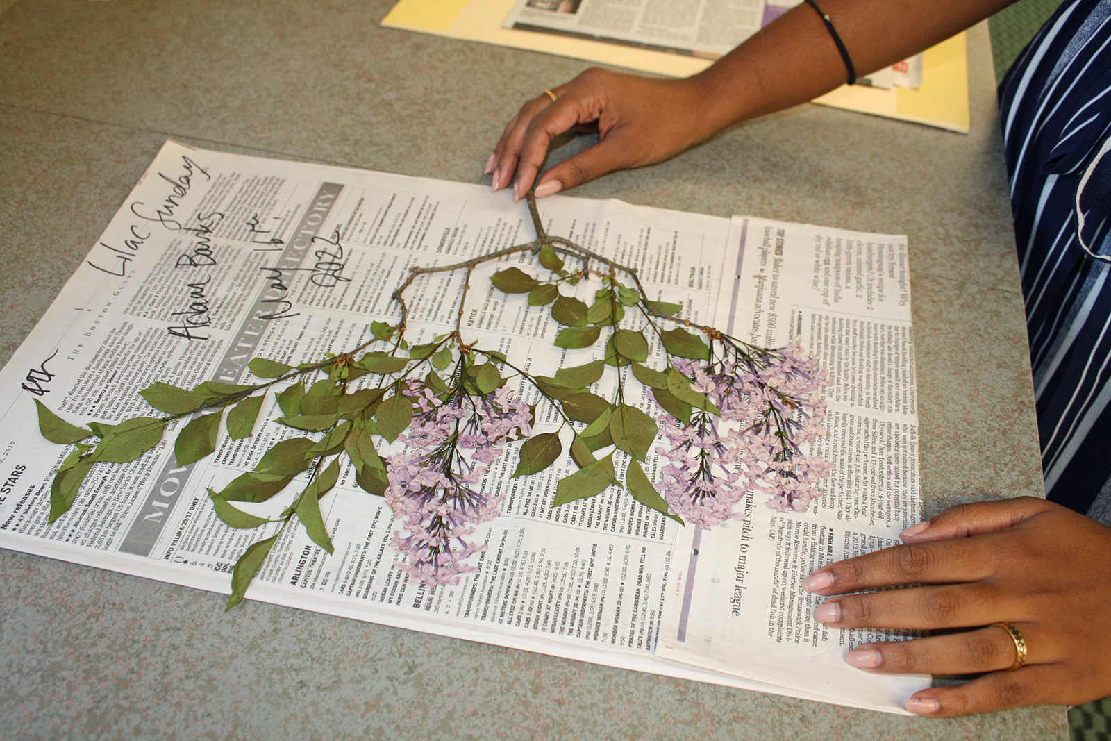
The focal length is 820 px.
required jaw opening for the lilac flower cluster @ 448,477 (centimetres): 6
the lilac flower cluster @ 448,477 to the green leaf @ 314,505 dist (centimetres): 7
the green leaf @ 314,505 depth (from camera) (centimetres): 44
